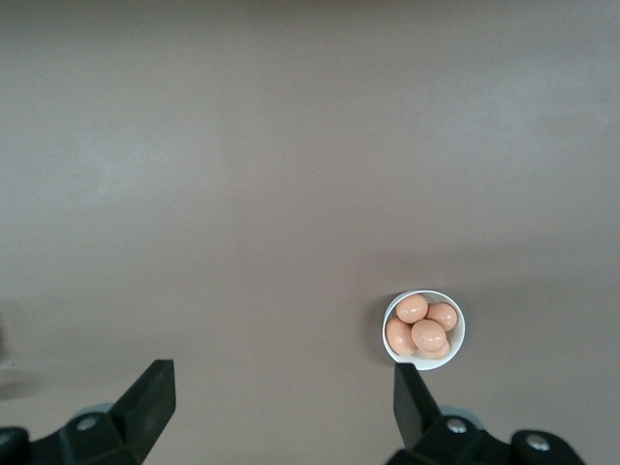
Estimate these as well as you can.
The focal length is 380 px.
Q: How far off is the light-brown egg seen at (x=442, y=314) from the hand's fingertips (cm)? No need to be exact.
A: 42 centimeters.
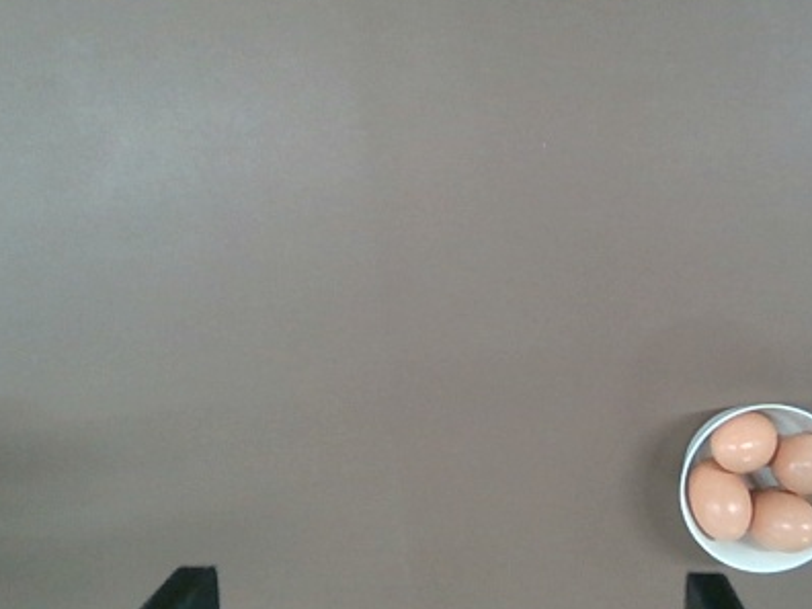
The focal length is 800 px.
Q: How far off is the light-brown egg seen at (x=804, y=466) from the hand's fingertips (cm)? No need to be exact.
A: 43 centimeters.
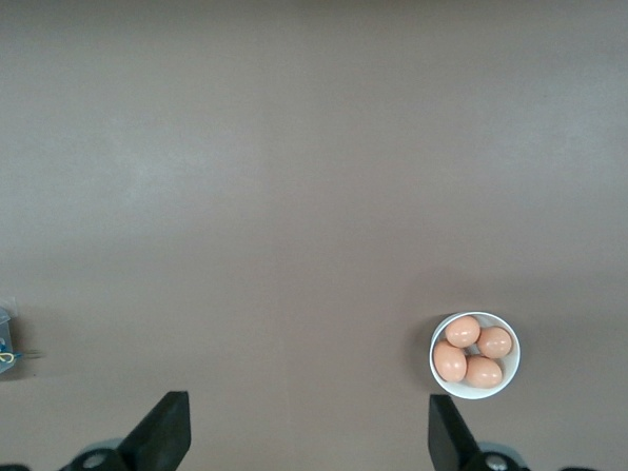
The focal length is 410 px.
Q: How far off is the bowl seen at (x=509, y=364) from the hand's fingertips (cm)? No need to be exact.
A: 45 centimeters.
